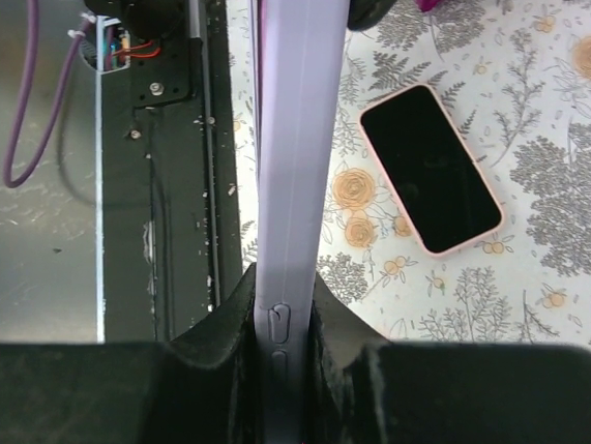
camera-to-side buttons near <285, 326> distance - 8.7 centimetres.
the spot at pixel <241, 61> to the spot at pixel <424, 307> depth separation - 6.8 centimetres.
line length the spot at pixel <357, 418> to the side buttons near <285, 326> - 4.7 centimetres.
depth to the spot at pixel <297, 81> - 6.3 centimetres.
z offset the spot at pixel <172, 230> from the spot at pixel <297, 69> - 35.1 centimetres.
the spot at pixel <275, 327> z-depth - 8.7 centimetres.
